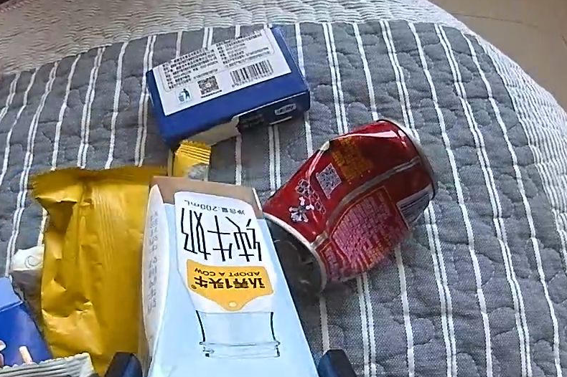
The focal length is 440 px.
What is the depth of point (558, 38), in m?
0.60
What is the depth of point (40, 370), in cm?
15.1
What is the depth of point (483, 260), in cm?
21.2
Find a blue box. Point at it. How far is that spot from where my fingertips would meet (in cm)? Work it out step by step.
Where the fingertips would meet: pixel (234, 371), depth ~ 12.9 cm
Blue box: pixel (222, 89), depth ~ 25.1 cm
Ahead = object depth - fingertip depth = 25.1 - 12.9 = 12.2 cm
Right of the fingertips ~ -0.6 cm
Down from the fingertips ~ -13.1 cm
Total distance = sqrt(ahead**2 + right**2 + down**2) = sqrt(12.2**2 + (-0.6)**2 + (-13.1)**2) = 17.9 cm
